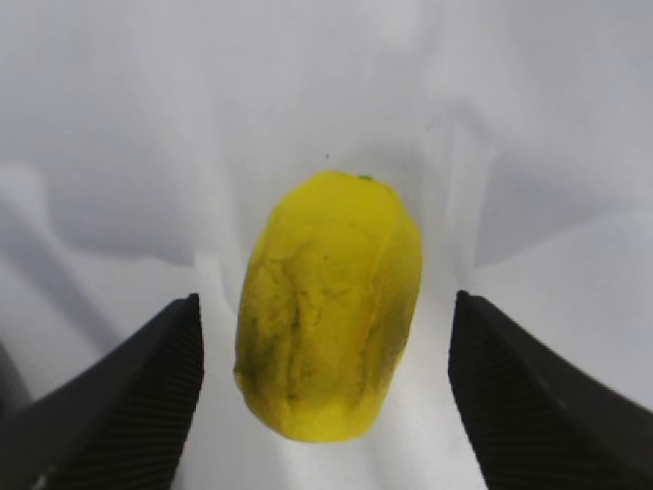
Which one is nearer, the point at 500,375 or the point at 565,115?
the point at 500,375

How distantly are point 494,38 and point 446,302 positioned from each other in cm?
7.7

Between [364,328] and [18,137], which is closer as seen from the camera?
[364,328]

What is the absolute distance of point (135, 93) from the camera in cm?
15.6

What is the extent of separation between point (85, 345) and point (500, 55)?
155mm

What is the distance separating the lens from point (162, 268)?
0.516ft

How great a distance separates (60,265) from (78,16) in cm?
7.8

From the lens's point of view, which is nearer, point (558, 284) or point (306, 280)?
point (306, 280)

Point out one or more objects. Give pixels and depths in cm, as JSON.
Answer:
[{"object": "lemon", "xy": [327, 307], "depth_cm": 10.6}]

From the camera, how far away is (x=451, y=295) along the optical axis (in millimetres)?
147

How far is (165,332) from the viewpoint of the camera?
9.8cm

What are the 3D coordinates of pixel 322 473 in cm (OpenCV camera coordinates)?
(-0.2, 7.7, 15.7)

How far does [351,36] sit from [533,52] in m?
0.052

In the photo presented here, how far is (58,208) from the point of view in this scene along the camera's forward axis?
0.161 m

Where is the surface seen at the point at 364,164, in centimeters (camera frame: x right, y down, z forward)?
(1.1, -1.8, 14.7)

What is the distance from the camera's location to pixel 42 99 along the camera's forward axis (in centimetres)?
16.0

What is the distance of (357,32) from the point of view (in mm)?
147

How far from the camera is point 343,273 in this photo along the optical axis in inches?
4.18
